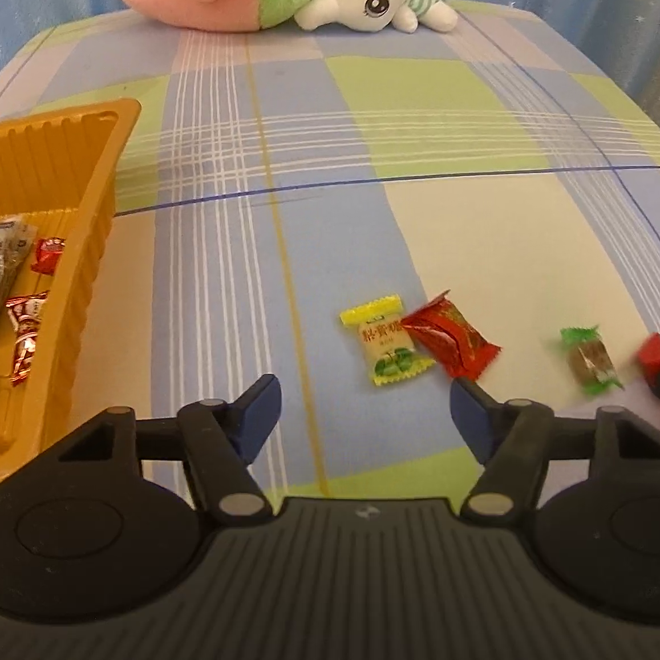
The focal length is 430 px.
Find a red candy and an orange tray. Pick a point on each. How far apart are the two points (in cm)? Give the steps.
Red candy: pixel (439, 326), depth ≈ 20.3 cm
Orange tray: pixel (46, 166), depth ≈ 21.2 cm
Difference in the image plane ≈ 26.2 cm
Depth difference = 21.2 − 20.3 = 0.9 cm
Distance = √(difference in the image plane² + depth difference²) = √(26.2² + 0.9²) = 26.2 cm
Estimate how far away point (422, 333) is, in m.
0.204
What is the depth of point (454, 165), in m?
0.300
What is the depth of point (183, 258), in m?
0.228
